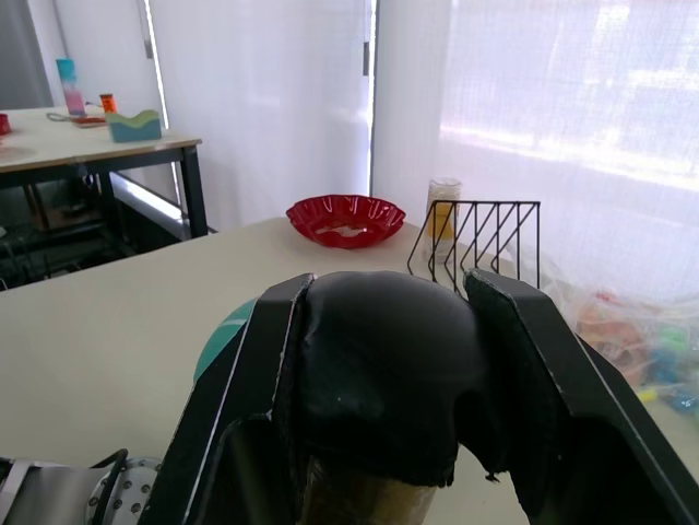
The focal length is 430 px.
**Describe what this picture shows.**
A black gripper holds a dark rounded object above a pale table with a red scalloped bowl, a wire rack, a jar and a clear plastic bag of colourful items, with another table and white blinds behind.

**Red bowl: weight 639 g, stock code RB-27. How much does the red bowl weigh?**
639 g

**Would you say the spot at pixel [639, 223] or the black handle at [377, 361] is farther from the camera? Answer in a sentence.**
Given the spot at pixel [639, 223] and the black handle at [377, 361], the farther one from the lens is the spot at pixel [639, 223].

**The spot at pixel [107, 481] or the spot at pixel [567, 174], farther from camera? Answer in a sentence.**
In terms of distance to the camera, between the spot at pixel [107, 481] and the spot at pixel [567, 174] the larger belongs to the spot at pixel [567, 174].

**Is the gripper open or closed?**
It is closed around a dark, rounded object.

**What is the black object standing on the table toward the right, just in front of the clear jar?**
A black wire rack

